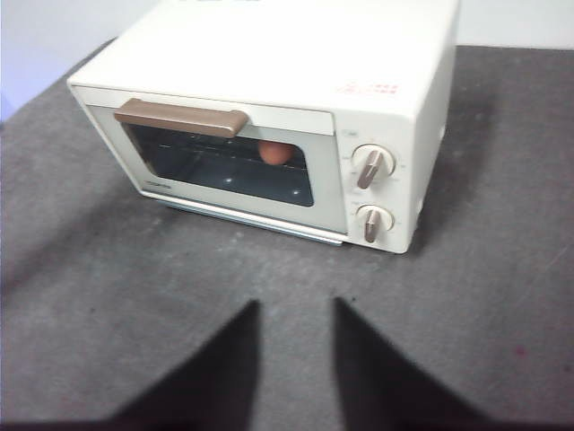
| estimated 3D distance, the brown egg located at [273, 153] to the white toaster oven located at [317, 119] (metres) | 0.093 |
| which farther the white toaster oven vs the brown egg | brown egg |
